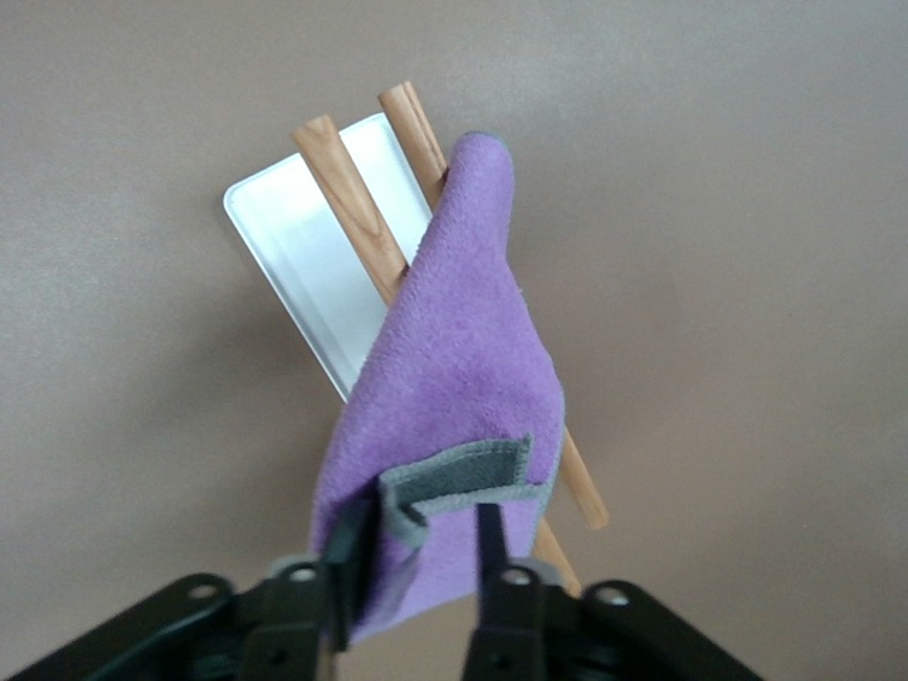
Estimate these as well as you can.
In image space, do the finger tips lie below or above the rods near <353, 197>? Below.
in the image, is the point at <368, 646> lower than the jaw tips Yes.
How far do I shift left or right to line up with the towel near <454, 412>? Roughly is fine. Right 0.01 m.
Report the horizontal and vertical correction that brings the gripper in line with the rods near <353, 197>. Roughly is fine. Left 0.03 m, up 0.11 m.
